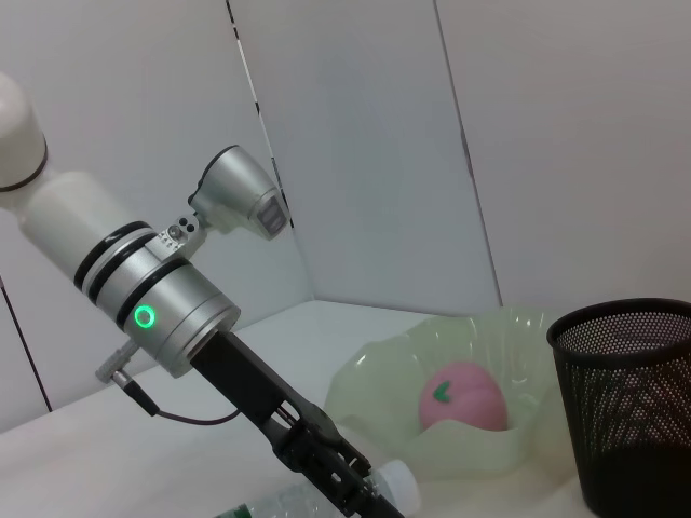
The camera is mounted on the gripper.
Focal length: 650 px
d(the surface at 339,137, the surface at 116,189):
302 millimetres
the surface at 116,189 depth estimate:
860 millimetres
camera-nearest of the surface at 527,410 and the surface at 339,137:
The surface at 527,410
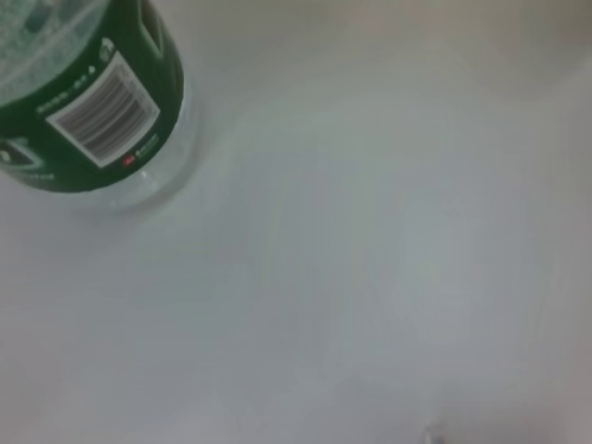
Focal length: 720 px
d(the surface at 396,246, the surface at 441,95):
49 millimetres
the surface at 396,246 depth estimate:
207 millimetres
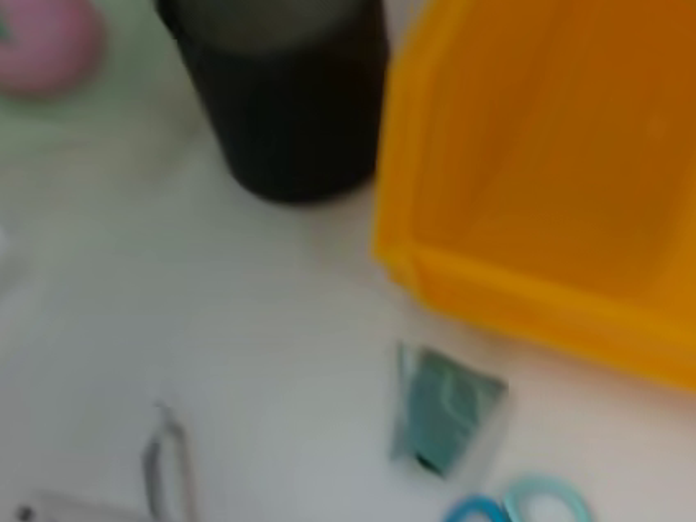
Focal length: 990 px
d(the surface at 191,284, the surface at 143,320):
25 millimetres
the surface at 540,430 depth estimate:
365 millimetres
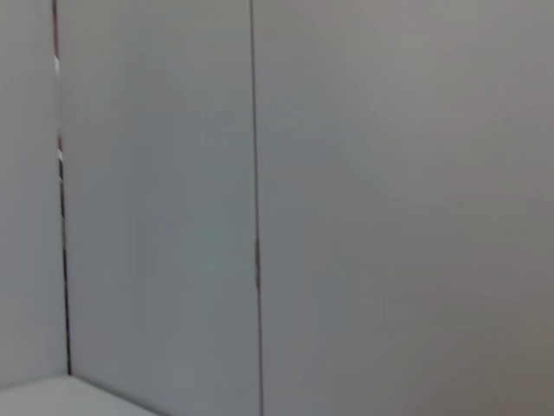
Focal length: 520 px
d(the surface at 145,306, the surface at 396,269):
349 millimetres
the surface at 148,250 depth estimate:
617 millimetres
